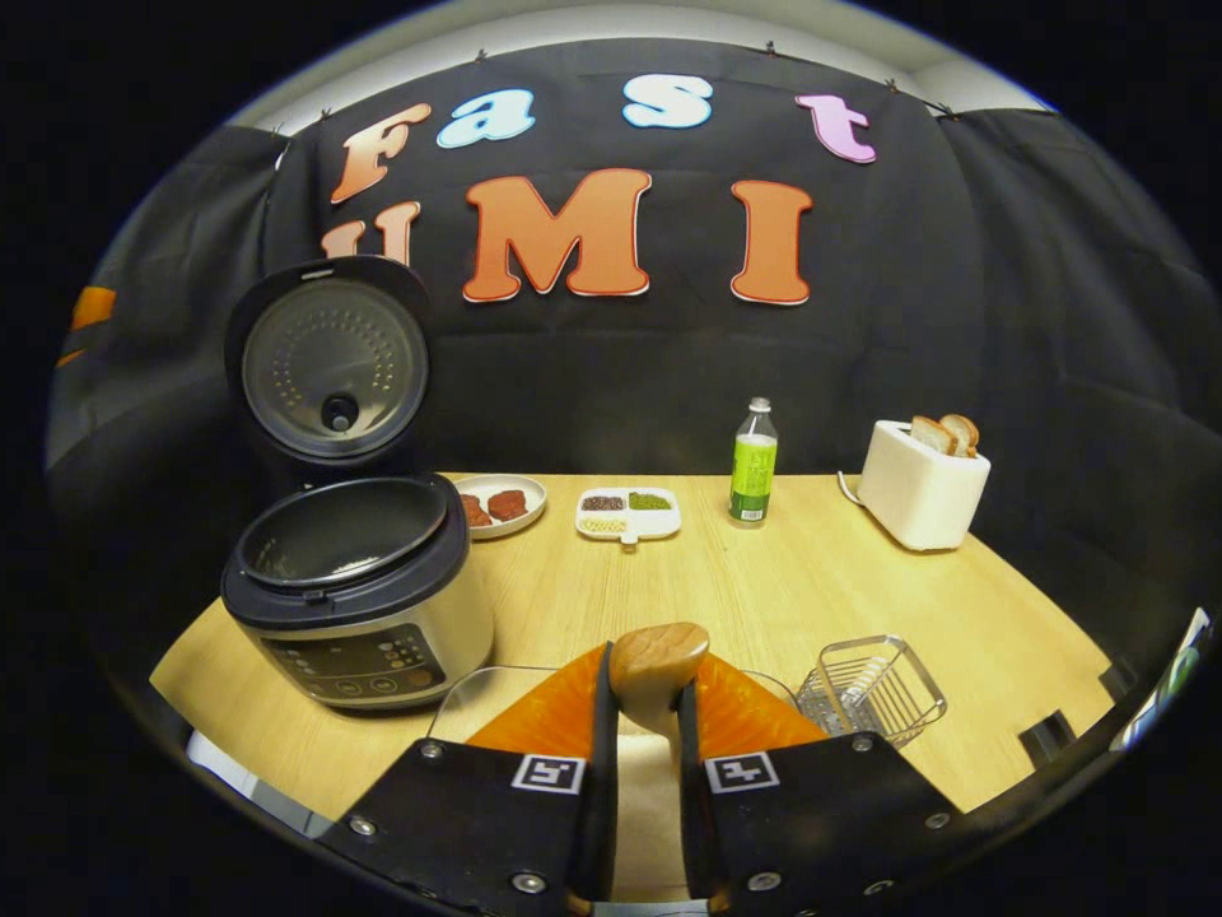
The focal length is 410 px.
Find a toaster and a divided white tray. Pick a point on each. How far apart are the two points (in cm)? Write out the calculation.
Toaster: at (924, 489), depth ≈ 45.4 cm
Divided white tray: at (626, 512), depth ≈ 62.5 cm
Gap across the image ≈ 40.9 cm
Depth gap = 62.5 − 45.4 = 17.1 cm
Total distance = √(gap across the image² + depth gap²) = √(40.9² + 17.1²) = 44.3 cm
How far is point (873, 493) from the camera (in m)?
0.593
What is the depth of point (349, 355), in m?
0.299
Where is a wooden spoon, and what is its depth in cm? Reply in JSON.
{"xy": [661, 653], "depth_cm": 11.0}
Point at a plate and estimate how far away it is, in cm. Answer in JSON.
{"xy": [494, 504], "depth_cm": 63.9}
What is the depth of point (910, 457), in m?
0.491
